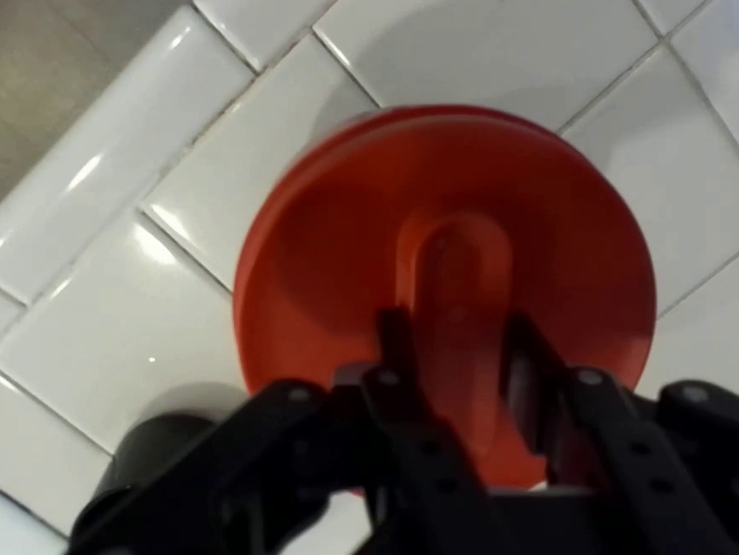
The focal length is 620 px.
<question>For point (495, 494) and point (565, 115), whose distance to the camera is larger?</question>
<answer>point (565, 115)</answer>
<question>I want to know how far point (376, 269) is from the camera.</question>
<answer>~165 millimeters</answer>
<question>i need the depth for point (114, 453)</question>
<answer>~321 millimeters</answer>
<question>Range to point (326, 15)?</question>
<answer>~263 millimeters</answer>
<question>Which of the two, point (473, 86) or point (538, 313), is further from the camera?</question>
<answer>point (473, 86)</answer>
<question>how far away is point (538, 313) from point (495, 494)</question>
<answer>~84 millimeters</answer>
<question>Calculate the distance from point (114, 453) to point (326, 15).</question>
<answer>~242 millimeters</answer>
